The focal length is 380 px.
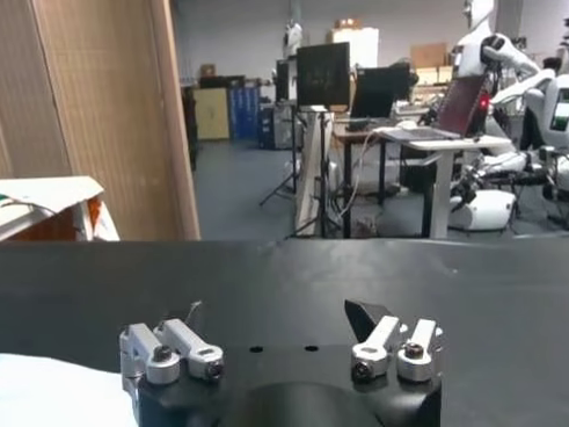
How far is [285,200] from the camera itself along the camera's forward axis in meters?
3.71

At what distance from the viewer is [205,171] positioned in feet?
16.33

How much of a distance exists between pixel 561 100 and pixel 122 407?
1.88m

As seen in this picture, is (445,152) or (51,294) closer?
(51,294)

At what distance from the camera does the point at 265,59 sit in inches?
254.03

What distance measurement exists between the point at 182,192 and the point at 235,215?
1535 mm

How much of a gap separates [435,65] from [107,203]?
6121mm

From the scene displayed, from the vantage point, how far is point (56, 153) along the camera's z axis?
1798mm

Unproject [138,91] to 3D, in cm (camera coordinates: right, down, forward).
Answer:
(-72.5, -60.5, 184.5)

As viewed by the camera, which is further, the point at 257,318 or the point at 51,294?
the point at 51,294

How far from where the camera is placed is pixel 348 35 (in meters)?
6.35

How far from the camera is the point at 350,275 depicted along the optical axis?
20.65 inches

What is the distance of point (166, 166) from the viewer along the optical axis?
201.7 centimetres

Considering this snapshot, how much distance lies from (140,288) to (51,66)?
160.9 centimetres

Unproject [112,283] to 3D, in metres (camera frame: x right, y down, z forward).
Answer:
(-0.244, 0.099, 0.522)

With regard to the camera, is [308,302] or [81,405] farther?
[308,302]

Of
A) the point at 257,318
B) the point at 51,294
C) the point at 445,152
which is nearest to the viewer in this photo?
the point at 257,318

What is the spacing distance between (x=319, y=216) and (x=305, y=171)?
1.398ft

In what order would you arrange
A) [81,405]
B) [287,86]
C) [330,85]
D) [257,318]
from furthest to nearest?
[287,86] → [330,85] → [257,318] → [81,405]

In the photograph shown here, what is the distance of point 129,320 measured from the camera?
43.6cm

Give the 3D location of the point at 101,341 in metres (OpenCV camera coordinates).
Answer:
(-0.200, 0.140, 0.399)

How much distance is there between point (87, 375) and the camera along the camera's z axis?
0.35 metres

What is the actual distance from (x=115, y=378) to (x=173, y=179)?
71.09 inches
